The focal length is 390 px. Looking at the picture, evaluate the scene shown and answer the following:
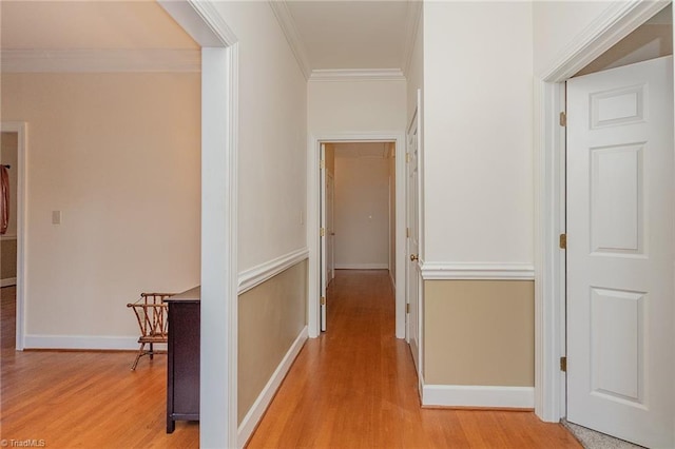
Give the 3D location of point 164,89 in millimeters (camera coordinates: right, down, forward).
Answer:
(-1505, -1176, 3424)

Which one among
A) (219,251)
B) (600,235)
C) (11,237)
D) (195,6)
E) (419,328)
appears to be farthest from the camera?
(11,237)

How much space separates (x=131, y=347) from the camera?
3.44 metres

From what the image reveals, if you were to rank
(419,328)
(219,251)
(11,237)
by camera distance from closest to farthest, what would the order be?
(219,251) < (419,328) < (11,237)

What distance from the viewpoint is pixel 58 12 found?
2.69 metres

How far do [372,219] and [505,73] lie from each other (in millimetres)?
7236

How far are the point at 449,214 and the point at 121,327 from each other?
2.94 meters

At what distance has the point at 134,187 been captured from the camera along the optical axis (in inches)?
136

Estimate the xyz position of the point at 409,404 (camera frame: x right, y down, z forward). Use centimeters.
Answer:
(45, 111, 244)

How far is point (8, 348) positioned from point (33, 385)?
3.66 ft

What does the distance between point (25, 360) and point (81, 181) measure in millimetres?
1530

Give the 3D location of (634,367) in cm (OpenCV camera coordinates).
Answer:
(147, 71, 195)

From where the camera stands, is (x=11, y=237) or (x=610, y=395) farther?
(x=11, y=237)

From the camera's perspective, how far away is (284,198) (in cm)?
294

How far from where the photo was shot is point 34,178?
137 inches

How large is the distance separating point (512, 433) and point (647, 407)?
640mm

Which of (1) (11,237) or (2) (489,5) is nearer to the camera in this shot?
(2) (489,5)

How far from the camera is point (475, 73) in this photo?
240 centimetres

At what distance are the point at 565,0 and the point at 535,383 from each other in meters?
2.10

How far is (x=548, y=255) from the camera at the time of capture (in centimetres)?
225

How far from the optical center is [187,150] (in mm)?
3416

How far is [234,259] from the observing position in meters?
1.82
